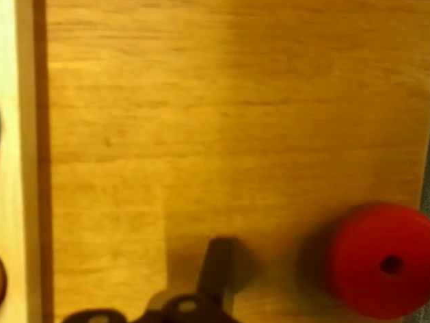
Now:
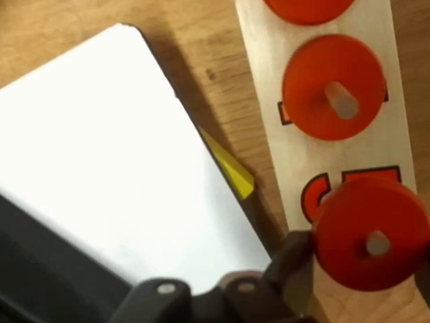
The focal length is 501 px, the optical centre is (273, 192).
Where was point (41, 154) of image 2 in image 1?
out of view
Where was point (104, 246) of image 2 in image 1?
out of view
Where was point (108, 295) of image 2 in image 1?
out of view
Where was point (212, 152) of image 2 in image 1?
out of view
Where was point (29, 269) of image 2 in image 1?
out of view
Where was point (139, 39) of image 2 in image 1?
out of view
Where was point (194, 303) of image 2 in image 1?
on the gripper
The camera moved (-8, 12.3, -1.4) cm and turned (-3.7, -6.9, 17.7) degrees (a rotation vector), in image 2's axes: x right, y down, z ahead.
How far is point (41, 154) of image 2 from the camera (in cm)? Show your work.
In image 1: out of view, so can't triangulate
Depth by eye: about 17.9 cm
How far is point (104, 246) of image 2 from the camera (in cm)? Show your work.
In image 1: out of view, so can't triangulate
Depth by eye: about 19.3 cm
